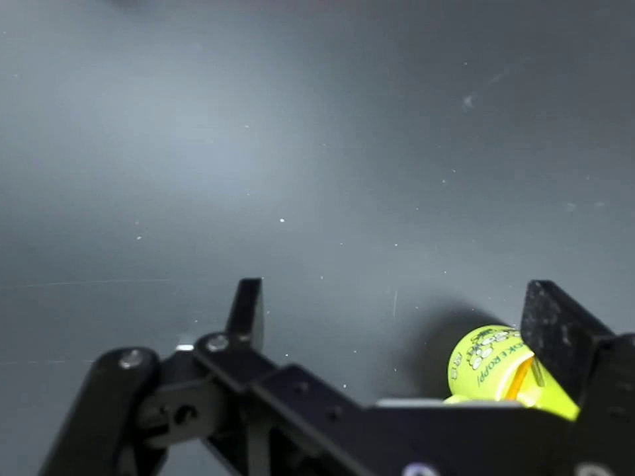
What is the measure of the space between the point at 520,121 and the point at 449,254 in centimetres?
13.3

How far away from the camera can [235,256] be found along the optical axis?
406 millimetres

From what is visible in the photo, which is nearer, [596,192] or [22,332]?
[22,332]

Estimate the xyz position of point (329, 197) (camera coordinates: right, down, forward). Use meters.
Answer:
(0.010, -0.035, 0.414)

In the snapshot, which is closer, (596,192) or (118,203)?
(118,203)

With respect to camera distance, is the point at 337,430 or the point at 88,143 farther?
the point at 88,143

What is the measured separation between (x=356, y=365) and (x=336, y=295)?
2.41 inches

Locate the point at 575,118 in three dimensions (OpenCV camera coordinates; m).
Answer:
(0.227, -0.106, 0.434)

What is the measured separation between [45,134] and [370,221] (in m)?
0.280

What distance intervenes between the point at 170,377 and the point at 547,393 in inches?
14.49

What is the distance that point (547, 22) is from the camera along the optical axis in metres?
0.434

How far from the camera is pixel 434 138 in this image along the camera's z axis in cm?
42.3

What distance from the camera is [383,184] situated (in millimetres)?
418

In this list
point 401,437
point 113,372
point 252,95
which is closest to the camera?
point 401,437

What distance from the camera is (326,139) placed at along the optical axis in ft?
1.364

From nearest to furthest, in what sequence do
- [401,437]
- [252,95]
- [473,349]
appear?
[401,437]
[473,349]
[252,95]

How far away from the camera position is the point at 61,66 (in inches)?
15.78

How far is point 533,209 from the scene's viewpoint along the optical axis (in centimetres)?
42.8

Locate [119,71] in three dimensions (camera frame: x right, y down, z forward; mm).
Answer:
(-166, -140, 404)

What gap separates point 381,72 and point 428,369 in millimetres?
259

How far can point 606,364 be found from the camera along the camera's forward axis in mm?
103

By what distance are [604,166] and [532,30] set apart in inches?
5.36

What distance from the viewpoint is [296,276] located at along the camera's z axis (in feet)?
1.345
